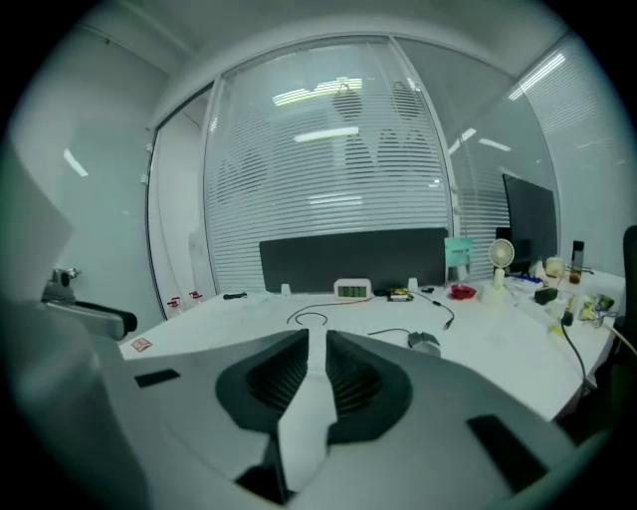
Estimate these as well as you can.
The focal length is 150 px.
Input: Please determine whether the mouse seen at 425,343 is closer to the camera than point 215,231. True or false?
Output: True
